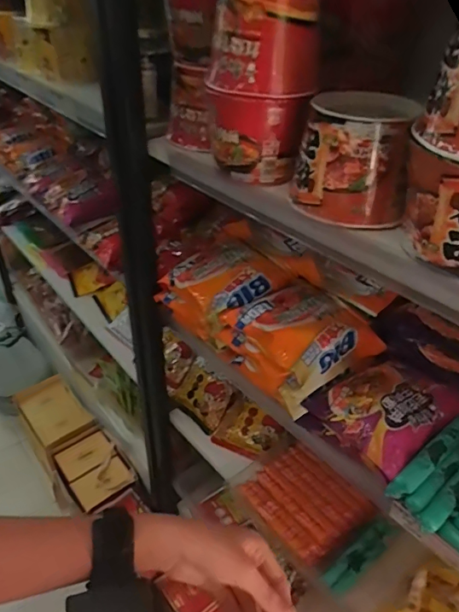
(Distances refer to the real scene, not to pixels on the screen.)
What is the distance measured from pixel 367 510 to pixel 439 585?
5.68 inches

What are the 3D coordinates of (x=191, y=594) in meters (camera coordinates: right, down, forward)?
(-0.094, 0.713, 1.204)

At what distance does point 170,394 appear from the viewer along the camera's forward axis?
43.58 inches

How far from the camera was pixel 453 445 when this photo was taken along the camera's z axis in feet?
1.879

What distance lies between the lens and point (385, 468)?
0.575 m

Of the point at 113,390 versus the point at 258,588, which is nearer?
the point at 258,588

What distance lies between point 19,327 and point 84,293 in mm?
509

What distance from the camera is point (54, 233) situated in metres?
1.624

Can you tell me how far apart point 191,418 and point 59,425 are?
77.1 centimetres

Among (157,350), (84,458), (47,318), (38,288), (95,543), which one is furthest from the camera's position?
(38,288)

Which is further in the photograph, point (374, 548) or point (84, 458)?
point (84, 458)

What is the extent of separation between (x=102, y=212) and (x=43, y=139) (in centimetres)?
40.7

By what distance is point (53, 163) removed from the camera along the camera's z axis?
1334mm

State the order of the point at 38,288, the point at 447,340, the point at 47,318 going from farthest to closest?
the point at 38,288, the point at 47,318, the point at 447,340

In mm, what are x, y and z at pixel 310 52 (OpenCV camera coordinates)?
(90, -281, 541)

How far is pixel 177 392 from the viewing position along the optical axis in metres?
1.109

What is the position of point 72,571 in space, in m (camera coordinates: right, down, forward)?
(-0.137, 0.231, 0.424)

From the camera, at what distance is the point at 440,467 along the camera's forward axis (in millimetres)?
565

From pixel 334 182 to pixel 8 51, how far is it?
3.018 feet

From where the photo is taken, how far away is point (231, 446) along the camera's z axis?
3.311 ft

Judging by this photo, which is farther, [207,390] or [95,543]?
[207,390]

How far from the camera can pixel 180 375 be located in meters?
1.125

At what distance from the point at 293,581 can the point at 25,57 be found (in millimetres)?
1259
